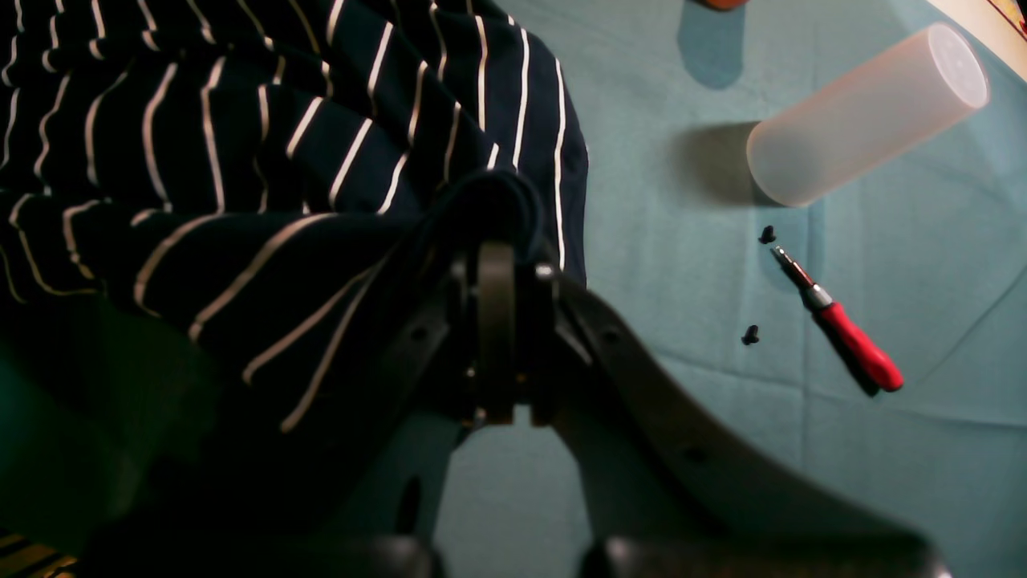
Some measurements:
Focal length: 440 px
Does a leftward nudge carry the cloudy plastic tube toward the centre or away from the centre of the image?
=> toward the centre
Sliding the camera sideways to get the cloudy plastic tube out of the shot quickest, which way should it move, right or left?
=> left
